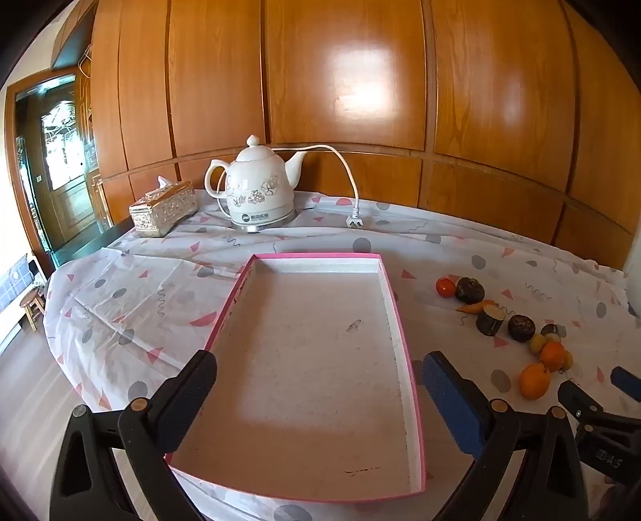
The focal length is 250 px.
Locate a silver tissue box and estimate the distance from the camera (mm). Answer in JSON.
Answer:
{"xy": [164, 209], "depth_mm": 515}

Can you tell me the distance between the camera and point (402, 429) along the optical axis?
0.17 m

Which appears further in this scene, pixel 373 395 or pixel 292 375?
pixel 292 375

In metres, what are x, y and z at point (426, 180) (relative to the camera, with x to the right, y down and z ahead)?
(0.243, -0.223, 0.486)

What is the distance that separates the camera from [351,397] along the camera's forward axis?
0.666ft

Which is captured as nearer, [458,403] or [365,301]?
[458,403]

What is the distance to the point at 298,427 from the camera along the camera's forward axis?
0.592ft

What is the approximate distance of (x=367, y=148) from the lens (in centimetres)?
49.1

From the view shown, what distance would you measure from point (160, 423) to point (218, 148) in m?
0.74

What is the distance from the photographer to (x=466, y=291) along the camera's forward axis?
303 millimetres

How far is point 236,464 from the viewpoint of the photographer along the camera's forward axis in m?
0.15

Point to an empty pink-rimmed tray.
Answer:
[396, 309]

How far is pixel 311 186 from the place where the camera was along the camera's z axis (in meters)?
0.58

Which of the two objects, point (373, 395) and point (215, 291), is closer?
point (373, 395)

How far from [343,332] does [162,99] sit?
90.4cm

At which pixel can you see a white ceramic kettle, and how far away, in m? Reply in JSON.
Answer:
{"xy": [260, 188], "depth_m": 0.451}

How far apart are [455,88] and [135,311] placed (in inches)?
28.32

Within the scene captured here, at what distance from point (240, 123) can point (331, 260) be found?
19.18 inches

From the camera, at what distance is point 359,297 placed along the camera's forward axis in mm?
314

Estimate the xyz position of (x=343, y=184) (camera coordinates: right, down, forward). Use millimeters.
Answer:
(60, -226, 553)
